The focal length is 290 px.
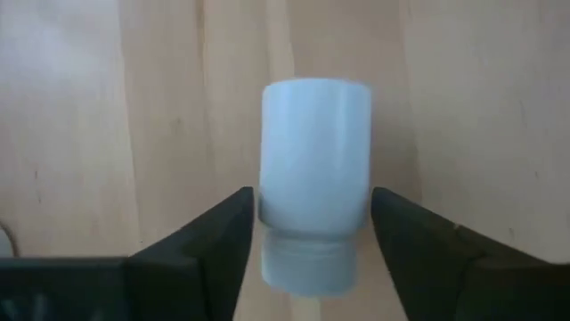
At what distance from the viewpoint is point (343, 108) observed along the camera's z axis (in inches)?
3.65

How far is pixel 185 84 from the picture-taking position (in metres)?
0.147

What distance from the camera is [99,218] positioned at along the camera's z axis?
0.164 metres

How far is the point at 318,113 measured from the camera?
0.300ft

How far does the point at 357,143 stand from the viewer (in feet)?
0.313

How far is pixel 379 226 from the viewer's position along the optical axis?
99mm

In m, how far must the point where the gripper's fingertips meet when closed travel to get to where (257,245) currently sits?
0.041

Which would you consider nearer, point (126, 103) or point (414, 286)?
point (414, 286)

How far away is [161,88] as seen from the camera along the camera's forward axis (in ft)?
0.495

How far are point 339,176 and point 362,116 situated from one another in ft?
0.073

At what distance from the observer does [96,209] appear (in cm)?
16.4

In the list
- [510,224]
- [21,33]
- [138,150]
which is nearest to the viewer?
[510,224]

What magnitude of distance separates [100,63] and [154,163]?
0.069m

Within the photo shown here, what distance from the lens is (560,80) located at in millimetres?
101

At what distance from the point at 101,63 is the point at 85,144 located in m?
0.047

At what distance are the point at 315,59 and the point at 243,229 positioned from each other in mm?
80

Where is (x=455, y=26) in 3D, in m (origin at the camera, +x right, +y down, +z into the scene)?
(0.066, -0.052, 0.111)

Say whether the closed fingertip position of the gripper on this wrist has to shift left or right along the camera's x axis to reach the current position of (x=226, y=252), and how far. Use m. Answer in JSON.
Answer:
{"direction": "left", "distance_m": 0.026}

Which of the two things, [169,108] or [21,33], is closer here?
[169,108]

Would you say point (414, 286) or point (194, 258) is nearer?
point (194, 258)

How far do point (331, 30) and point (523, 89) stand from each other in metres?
0.076

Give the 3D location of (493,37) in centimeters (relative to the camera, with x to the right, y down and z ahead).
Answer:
(7.9, -4.6, 10.7)

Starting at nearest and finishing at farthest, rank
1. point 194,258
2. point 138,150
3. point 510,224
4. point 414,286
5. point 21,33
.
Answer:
point 194,258, point 414,286, point 510,224, point 138,150, point 21,33

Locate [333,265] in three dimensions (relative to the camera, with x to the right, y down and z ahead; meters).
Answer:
(0.016, 0.034, 0.094)

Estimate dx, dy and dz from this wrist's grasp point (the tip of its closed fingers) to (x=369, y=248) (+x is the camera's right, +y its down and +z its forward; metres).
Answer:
(0.025, 0.018, 0.011)

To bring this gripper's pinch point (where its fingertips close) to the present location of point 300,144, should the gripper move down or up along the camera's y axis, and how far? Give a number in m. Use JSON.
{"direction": "up", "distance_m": 0.024}

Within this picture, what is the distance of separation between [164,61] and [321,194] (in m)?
0.114
